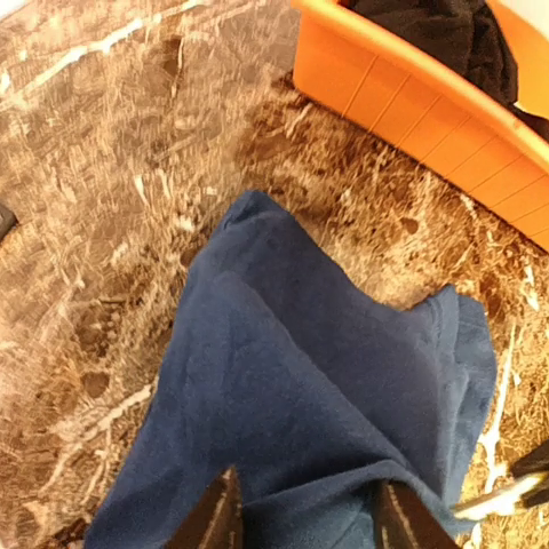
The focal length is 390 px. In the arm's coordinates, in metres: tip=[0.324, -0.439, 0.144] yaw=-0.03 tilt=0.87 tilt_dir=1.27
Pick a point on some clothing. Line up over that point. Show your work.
Clothing: pixel (458, 31)
Where the gripper would land: (308, 484)
Gap right in the picture ≈ 0.162 m
Gap up in the picture ≈ 0.338 m
Picture right, in the arm's axes = (cos(yaw), sin(yaw)) = (cos(-0.03), sin(-0.03)) = (1.000, -0.030)
Picture up, in the arm's axes = (-sin(yaw), cos(yaw)) = (0.030, 1.000)
Move = gap right * picture right + gap up * picture up = 0.162 * (1.000, -0.030) + 0.338 * (0.030, 1.000) = (0.172, 0.333) m
Target = tip + move = (0.324, -0.439) + (0.172, 0.333) = (0.496, -0.106) m
Length of the move = sqrt(0.172^2 + 0.333^2) = 0.375 m
Already lined up (within 0.02 m)? 0.375 >= 0.02, so no
